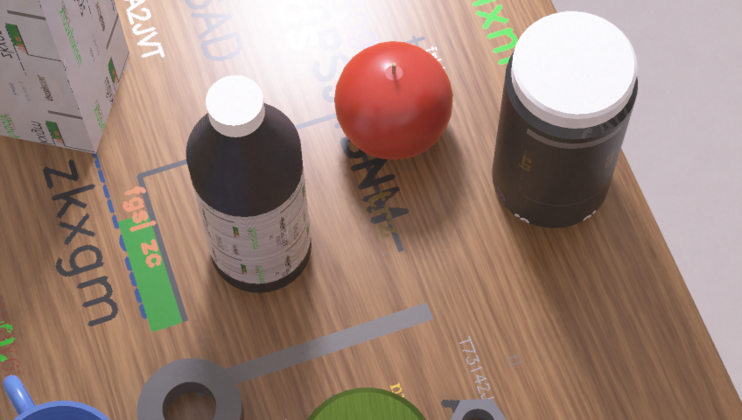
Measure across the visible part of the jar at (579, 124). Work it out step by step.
Real span ≈ 7.3 cm
Edges: (501, 101), (623, 137)
Span in pixels = √((623 − 501)² + (137 − 101)²) = 127 px
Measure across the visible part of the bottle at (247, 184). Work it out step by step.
Real span ≈ 6.2 cm
Edges: (196, 197), (303, 170)
Span in pixels = √((303 − 196)² + (197 − 170)²) = 110 px
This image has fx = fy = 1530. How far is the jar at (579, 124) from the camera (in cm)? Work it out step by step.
Distance from the camera = focal length × real span ÷ span in pixels = 1530 × 7.3 ÷ 127 = 87.9 cm
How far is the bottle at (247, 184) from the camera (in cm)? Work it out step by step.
Distance from the camera = focal length × real span ÷ span in pixels = 1530 × 6.2 ÷ 110 = 86.2 cm
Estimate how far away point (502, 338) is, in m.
0.94
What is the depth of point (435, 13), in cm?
104.4
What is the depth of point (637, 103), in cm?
208.8
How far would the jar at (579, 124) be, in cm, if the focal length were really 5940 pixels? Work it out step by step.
Distance from the camera = focal length × real span ÷ span in pixels = 5940 × 7.3 ÷ 127 = 341.4 cm
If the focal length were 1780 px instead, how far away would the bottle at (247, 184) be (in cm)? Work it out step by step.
Distance from the camera = focal length × real span ÷ span in pixels = 1780 × 6.2 ÷ 110 = 100.3 cm
